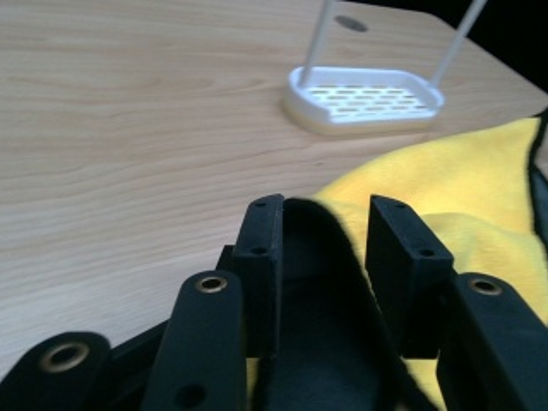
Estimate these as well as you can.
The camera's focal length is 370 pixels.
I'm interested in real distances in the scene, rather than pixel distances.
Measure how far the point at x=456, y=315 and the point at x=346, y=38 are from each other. Straight line: 18.8 in.
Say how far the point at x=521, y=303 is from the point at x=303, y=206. Best guess: 4.9 in.
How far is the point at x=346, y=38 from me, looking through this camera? Depth: 18.7 in.
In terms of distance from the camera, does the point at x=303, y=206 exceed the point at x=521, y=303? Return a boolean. True
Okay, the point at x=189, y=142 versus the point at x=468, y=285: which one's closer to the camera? The point at x=468, y=285 sits closer.
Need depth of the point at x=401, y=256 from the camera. Roughly 3.1 in.
